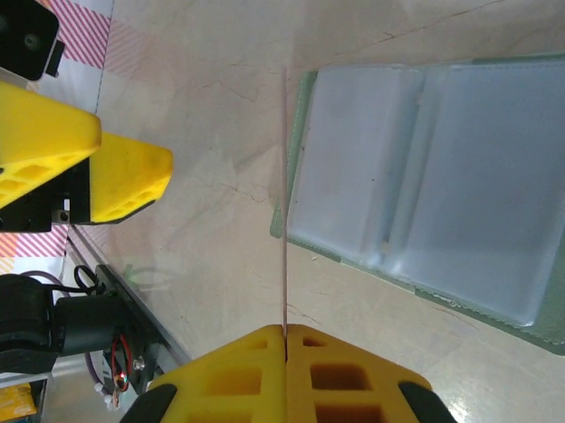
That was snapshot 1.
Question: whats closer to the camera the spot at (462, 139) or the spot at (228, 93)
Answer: the spot at (462, 139)

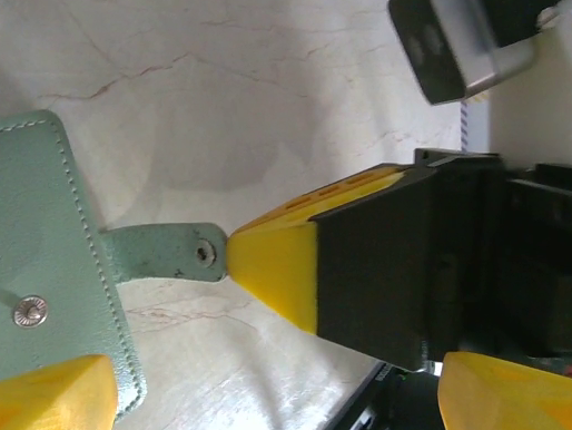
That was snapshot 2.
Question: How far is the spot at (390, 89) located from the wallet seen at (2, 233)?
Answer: 30.2 centimeters

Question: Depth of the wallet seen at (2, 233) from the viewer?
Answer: 12.5 centimeters

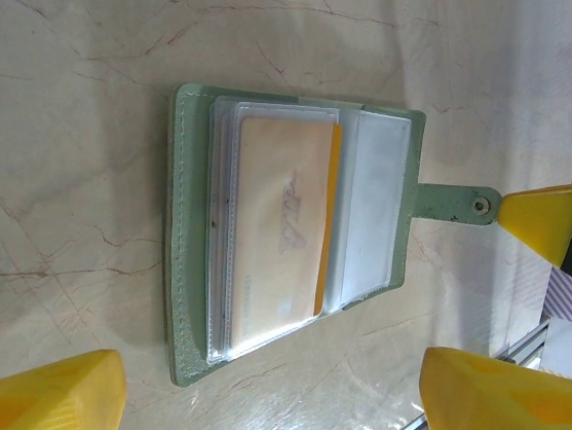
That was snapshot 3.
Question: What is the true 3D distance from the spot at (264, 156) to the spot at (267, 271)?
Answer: 4.4 centimeters

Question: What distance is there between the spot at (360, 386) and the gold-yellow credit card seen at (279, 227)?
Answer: 15.3 centimeters

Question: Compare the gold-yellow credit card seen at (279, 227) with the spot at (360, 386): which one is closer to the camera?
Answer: the gold-yellow credit card seen at (279, 227)

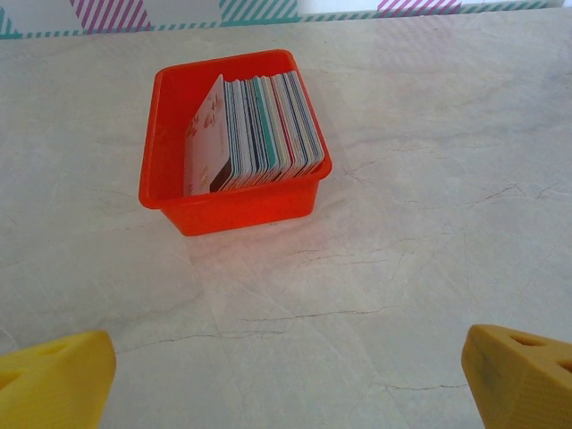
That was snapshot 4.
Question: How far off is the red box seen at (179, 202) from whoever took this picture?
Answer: 17.0 centimeters

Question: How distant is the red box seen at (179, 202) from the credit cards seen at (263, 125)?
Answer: 6.4 centimeters

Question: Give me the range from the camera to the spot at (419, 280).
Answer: 17.7 centimeters

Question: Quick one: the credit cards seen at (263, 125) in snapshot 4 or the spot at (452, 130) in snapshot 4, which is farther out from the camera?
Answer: the spot at (452, 130) in snapshot 4

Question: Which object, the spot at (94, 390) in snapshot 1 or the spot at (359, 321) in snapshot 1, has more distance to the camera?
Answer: the spot at (94, 390) in snapshot 1

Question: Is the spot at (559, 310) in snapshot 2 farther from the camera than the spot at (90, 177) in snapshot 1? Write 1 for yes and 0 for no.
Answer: 0

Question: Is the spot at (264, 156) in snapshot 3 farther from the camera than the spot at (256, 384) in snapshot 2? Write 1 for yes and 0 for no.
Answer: 0

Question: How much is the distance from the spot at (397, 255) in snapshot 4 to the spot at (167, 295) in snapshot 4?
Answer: 12.3 centimeters

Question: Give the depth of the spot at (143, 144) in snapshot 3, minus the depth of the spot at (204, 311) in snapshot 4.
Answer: -5.2 centimeters

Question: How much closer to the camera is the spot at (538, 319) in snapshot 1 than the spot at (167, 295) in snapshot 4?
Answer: 5.7 centimeters

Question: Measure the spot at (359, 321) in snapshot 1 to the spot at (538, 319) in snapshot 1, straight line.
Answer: 8.2 centimeters

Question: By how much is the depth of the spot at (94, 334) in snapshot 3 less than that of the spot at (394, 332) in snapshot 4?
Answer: 3.9 centimeters

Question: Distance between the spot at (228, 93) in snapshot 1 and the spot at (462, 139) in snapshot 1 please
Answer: 19.9 centimeters

